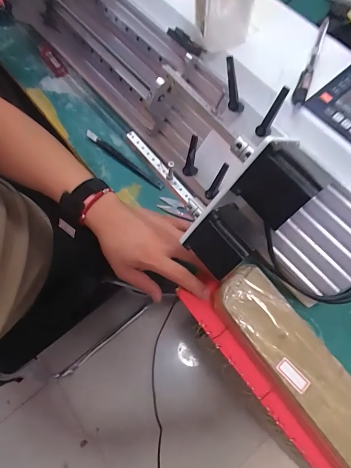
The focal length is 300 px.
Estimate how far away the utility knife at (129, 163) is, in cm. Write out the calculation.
Edges: (86, 132), (161, 189)
Actual size across the line of sight ≈ 15.2 cm
Size in the image = √((161 - 86)² + (189 - 132)²) = 94 px
Distance = focal length × actual size / size in the image = 300 × 15.2 / 94 = 48.5 cm
